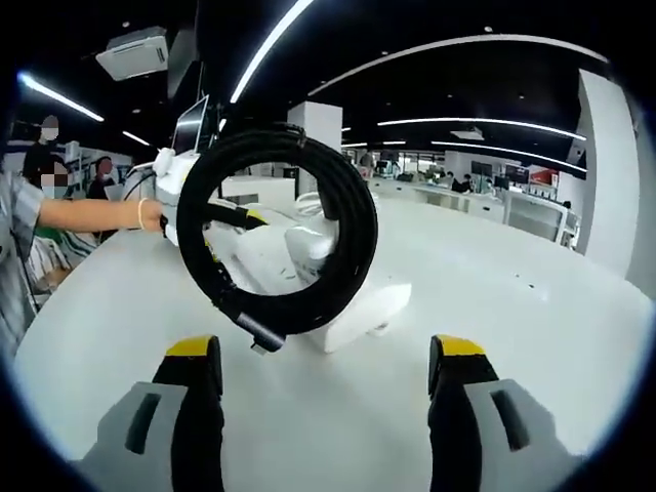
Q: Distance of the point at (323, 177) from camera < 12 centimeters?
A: Yes.
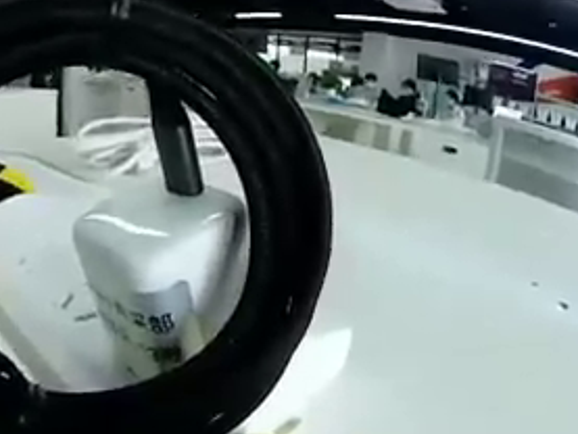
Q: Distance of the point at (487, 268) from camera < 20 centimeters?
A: No.
